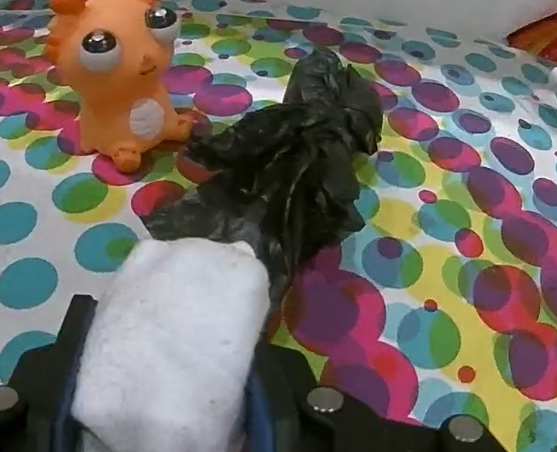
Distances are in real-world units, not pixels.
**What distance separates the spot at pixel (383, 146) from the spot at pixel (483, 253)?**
0.073 meters

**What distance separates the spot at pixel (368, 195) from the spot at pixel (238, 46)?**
0.142 meters

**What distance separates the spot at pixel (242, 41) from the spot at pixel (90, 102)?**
0.135 meters

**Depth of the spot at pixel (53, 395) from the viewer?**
0.072 meters

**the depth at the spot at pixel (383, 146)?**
0.228 meters

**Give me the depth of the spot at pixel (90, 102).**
0.185 meters

